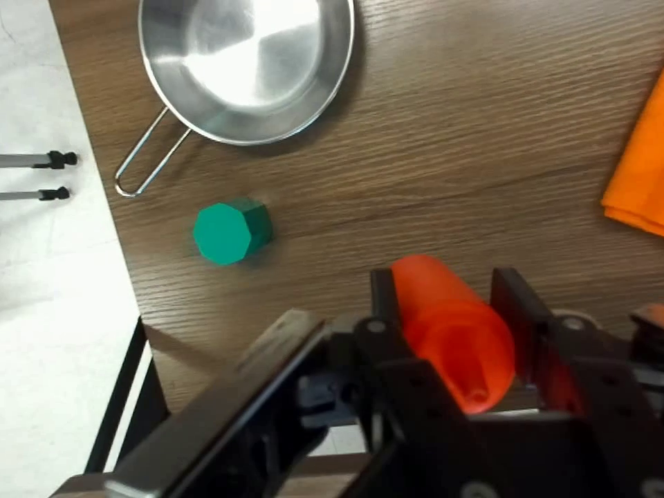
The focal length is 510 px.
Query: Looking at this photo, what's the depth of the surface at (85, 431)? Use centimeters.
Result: 133.8 centimeters
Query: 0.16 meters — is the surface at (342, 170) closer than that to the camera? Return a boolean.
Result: False
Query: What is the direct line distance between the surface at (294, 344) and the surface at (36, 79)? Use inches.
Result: 50.5 inches
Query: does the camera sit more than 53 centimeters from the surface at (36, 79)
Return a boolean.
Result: True
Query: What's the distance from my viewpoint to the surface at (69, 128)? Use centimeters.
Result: 116.4 centimeters
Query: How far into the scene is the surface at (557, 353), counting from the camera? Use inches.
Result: 4.6 inches
